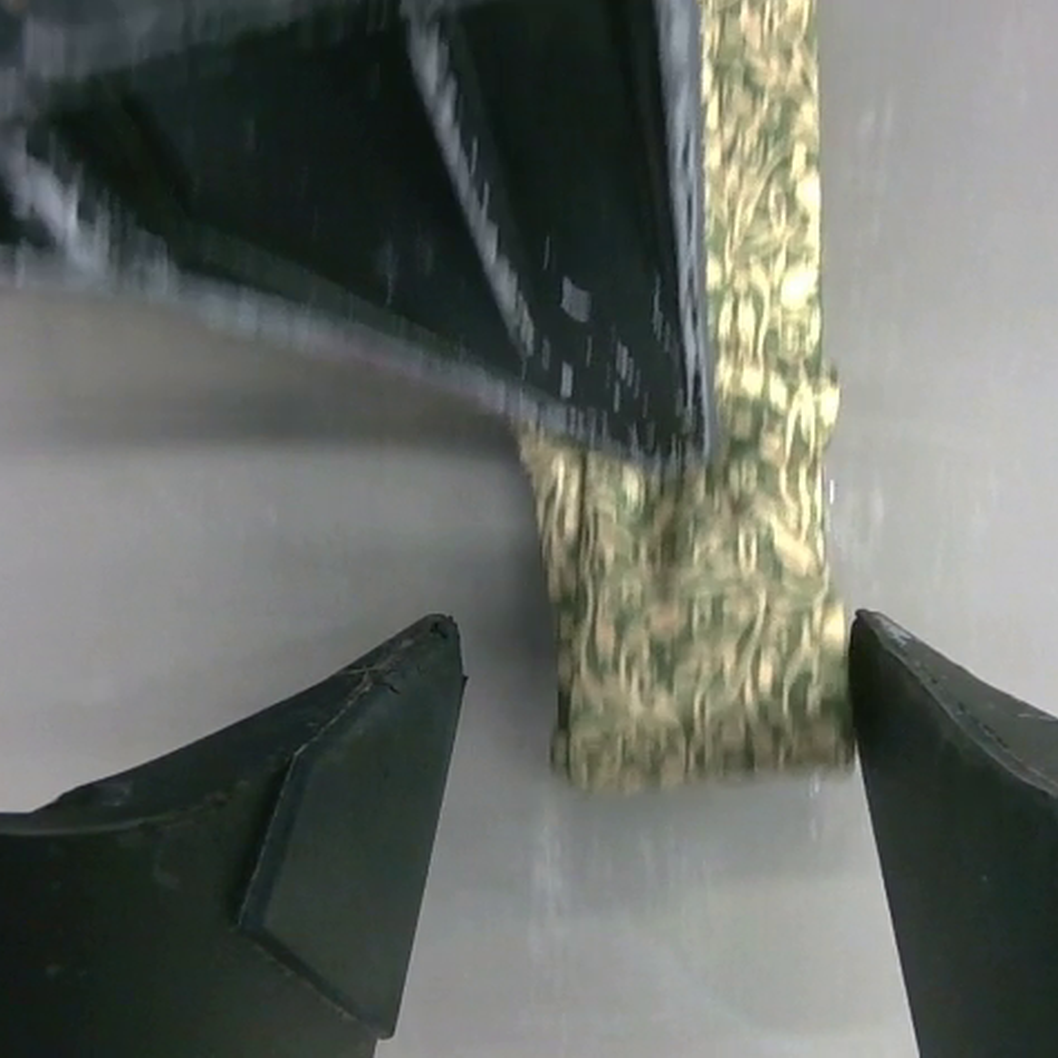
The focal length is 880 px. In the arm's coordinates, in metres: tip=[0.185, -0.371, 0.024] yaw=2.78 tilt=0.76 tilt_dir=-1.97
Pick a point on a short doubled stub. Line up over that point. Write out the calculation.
Short doubled stub: at (701, 635)
Going straight down, the gripper lands at: (650, 635)
Error right in the picture ~ 0.007 m
Error up in the picture ~ 0.004 m
Picture right, in the arm's axes = (cos(yaw), sin(yaw)) = (cos(2.78), sin(2.78)) = (-0.935, 0.354)
Picture up, in the arm's axes = (-sin(yaw), cos(yaw)) = (-0.354, -0.935)
Move = error right * picture right + error up * picture up = 0.007 * (-0.935, 0.354) + 0.004 * (-0.354, -0.935) = (-0.008, -0.001) m
Goal = tip + move = (0.185, -0.371) + (-0.008, -0.001) = (0.177, -0.372) m
Distance to move = sqrt((-0.008)**2 + (-0.001)**2) = 0.008 m
Lined up to begin with (within 0.02 m)? 0.008 < 0.02, so yes
